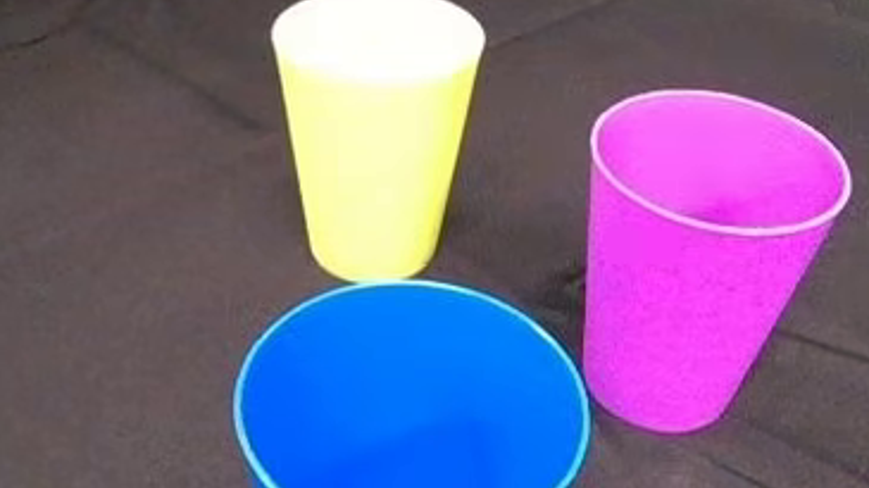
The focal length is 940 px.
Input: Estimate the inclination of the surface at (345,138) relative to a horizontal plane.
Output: approx. 82 degrees
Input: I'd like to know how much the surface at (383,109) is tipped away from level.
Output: approx. 82 degrees
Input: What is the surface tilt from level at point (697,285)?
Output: approx. 82 degrees
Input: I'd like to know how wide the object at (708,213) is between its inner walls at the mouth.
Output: approx. 6.0 centimeters
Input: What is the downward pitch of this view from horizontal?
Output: approx. 38 degrees
